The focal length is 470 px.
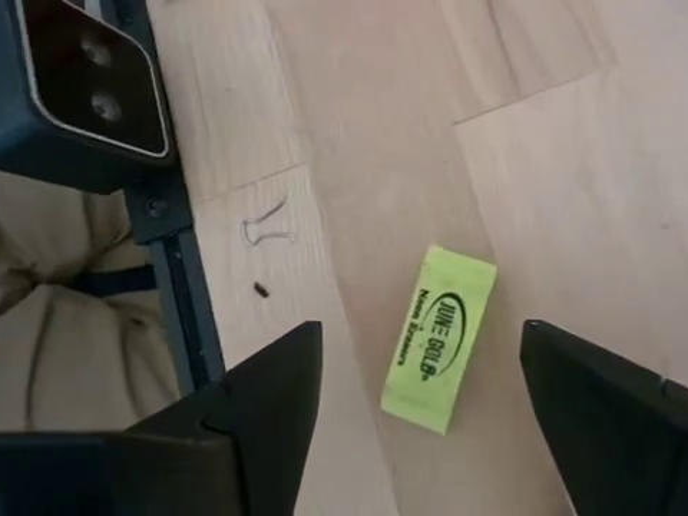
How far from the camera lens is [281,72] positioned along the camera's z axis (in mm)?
151

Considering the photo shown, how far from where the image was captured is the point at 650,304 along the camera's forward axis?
114 mm

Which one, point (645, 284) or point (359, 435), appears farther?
point (359, 435)

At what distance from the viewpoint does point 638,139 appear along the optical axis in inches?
4.58

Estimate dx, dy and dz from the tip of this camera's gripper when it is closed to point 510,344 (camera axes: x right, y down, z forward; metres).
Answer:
(0.028, 0.005, 0.016)

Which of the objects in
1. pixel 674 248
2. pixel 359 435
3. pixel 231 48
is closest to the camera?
pixel 674 248

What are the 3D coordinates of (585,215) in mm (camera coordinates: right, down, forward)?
(65, -11, 120)

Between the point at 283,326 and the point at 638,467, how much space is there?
0.10 metres

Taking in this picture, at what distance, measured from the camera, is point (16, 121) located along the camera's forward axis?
0.12m

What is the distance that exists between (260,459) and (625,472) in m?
0.05

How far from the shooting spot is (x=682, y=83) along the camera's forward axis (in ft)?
0.37

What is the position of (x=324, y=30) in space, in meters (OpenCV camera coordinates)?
(-0.006, -0.072, 0.147)

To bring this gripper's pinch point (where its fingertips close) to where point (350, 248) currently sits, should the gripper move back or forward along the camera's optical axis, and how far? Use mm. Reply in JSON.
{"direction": "forward", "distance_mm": 32}

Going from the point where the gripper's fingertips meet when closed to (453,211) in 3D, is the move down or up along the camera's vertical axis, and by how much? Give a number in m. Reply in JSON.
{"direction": "up", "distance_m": 0.032}

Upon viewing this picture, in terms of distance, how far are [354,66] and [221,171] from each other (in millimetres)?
55

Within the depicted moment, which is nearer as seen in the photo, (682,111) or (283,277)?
(682,111)

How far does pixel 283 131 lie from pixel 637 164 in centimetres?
10.3

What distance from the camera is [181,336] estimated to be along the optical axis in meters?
0.16

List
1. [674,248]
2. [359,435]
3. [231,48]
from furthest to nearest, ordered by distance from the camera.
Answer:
[231,48]
[359,435]
[674,248]

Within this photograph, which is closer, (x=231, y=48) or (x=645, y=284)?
(x=645, y=284)

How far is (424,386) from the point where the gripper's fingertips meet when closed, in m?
0.02

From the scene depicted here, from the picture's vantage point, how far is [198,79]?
0.528ft

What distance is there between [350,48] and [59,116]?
0.270 feet

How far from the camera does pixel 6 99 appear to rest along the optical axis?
0.12 m

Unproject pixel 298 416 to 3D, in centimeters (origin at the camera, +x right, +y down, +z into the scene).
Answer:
(-0.8, 2.9, 8.5)

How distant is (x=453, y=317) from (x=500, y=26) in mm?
84

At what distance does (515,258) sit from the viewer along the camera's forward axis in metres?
0.12
